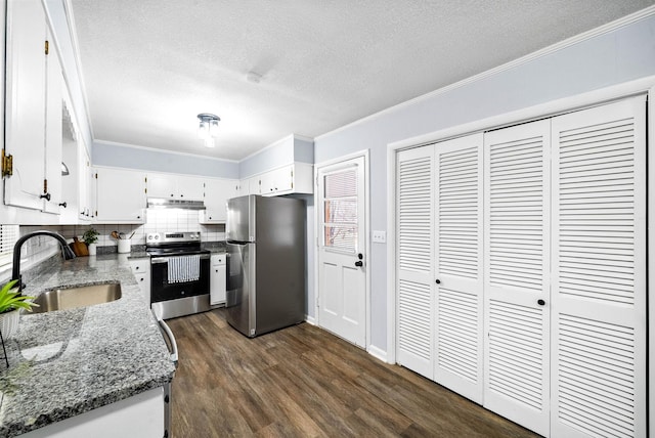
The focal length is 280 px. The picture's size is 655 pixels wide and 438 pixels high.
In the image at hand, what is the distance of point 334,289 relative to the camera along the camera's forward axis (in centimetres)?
327

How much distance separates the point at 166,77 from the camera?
2.01m

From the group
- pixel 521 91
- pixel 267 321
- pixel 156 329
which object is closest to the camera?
pixel 156 329

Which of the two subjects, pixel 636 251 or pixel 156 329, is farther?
pixel 636 251

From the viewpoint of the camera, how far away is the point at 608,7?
54.8 inches

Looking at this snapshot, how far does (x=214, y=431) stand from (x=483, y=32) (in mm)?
2924

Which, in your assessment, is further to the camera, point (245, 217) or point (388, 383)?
point (245, 217)

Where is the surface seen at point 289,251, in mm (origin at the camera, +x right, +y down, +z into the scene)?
(-483, 406, 3502)

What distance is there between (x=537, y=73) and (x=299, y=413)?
9.05 ft

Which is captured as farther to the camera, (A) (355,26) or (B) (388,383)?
(B) (388,383)

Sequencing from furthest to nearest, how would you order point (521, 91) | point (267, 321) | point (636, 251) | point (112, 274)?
point (267, 321) → point (112, 274) → point (521, 91) → point (636, 251)

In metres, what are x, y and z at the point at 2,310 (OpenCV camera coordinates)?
(-0.96, 0.27, 0.82)

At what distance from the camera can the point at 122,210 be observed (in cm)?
372

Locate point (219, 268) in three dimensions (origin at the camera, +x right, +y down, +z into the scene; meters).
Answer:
(-1.61, 0.74, 4.15)

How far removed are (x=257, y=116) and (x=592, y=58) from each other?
2.50 meters

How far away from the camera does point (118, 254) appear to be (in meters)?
3.69

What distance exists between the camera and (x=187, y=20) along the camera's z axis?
147cm

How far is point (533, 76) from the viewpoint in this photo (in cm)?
177

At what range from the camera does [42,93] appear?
0.99 m

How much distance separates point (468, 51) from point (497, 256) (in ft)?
4.47

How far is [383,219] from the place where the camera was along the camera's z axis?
8.80ft

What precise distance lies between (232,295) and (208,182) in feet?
6.23

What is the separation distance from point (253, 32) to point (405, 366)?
9.16 ft
